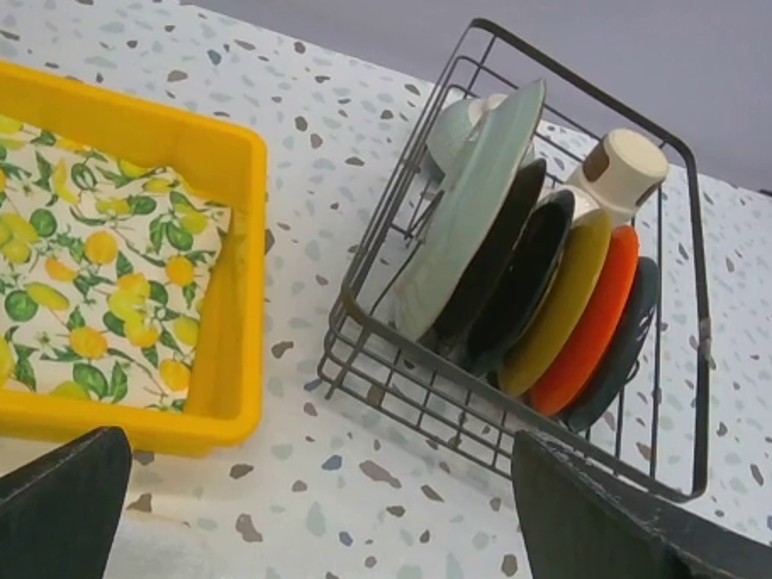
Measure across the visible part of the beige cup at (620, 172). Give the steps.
Actual size ≈ 6.7 cm
Opposite edges: (594, 150), (649, 197)
Size in the image = sqrt((649 - 594)^2 + (197 - 150)^2) = 72 px
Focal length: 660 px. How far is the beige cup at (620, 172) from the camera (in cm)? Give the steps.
Distance from the camera = focal length * actual size / size in the image = 660 * 6.7 / 72 = 61.4 cm
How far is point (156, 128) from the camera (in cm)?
46.3
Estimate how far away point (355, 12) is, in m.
0.689
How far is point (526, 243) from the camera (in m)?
0.441
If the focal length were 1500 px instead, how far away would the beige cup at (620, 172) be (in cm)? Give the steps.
Distance from the camera = focal length * actual size / size in the image = 1500 * 6.7 / 72 = 139.6 cm
